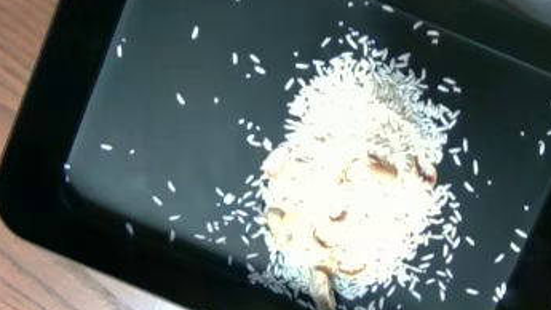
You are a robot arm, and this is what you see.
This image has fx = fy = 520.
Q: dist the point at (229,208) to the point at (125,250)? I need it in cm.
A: 6.1cm
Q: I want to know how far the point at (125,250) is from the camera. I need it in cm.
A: 29.1cm
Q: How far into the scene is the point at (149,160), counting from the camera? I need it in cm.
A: 29.2cm
